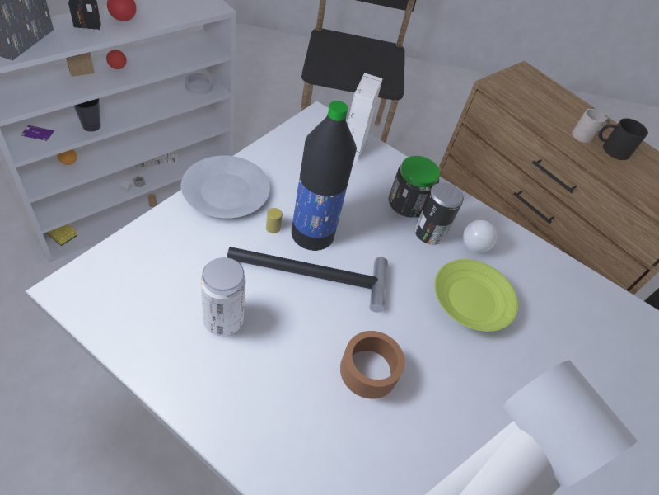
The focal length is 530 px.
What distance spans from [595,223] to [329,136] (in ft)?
3.948

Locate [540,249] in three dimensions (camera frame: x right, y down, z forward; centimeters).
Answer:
(45.5, 0.4, 114.7)

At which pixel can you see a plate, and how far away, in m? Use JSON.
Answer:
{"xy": [225, 186], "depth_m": 1.112}

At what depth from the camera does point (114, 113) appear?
6.046 ft

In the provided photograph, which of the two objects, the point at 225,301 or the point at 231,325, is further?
the point at 231,325

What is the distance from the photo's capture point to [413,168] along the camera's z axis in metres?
1.084

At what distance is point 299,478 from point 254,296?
12.68 inches

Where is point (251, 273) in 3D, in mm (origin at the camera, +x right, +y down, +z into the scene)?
(-145, 48, 992)

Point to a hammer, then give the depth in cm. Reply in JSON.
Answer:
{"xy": [322, 272], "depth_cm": 99.0}

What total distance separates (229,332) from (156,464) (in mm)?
966

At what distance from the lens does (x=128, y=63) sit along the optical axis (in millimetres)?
1768

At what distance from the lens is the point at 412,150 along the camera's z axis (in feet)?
9.021

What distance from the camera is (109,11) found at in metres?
1.598

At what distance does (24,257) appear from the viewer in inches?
78.82

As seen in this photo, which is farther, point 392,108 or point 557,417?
point 392,108

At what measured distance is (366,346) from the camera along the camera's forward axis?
915 millimetres

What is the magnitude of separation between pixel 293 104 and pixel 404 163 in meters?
1.874

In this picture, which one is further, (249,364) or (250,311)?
(250,311)

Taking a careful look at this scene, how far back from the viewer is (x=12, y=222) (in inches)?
82.39

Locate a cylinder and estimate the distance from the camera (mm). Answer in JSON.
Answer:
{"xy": [273, 220], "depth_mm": 1027}

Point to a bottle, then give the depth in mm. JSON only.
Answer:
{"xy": [323, 180], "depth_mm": 900}
